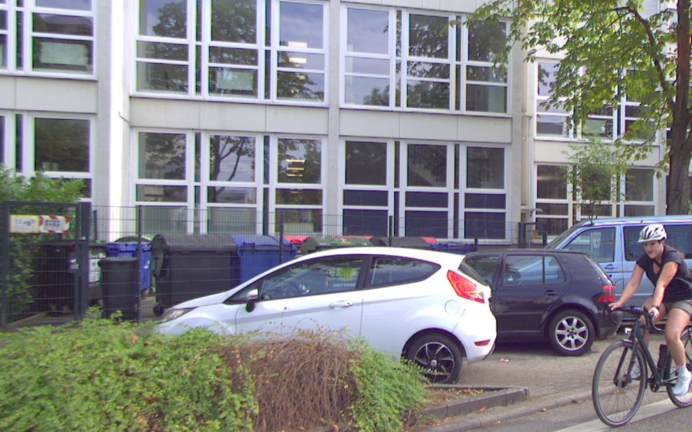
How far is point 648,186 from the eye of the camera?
24.0 m

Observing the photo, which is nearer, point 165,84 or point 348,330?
point 348,330

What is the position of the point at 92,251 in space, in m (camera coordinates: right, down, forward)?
(-4.63, 0.65, 12.73)

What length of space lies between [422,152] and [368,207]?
5.44 metres

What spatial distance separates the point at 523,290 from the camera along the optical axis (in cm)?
849

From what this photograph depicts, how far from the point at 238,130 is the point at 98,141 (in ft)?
11.8

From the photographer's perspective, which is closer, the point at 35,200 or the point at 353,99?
the point at 35,200

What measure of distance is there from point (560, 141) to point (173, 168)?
13.7 metres

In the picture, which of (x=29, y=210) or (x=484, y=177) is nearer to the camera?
(x=29, y=210)

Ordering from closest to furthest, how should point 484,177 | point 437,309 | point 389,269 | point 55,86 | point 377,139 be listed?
point 437,309 < point 389,269 < point 55,86 < point 377,139 < point 484,177

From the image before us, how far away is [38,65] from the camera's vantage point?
16.5 m

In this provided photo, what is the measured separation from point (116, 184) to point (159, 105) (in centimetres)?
253

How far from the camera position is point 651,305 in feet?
17.7

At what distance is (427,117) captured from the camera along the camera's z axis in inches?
731

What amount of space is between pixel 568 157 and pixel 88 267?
1682cm

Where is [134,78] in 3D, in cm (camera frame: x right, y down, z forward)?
(-548, -350, 1806)

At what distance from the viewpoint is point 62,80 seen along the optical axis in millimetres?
16172

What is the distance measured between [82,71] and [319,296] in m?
12.1

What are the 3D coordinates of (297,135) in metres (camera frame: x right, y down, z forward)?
(-1.28, -2.15, 18.35)

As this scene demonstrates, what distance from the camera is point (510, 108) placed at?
18.8m

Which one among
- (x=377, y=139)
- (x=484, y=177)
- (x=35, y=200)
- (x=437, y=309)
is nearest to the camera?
(x=437, y=309)

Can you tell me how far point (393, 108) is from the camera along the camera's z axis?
1849 centimetres

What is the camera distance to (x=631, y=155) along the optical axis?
19.5m
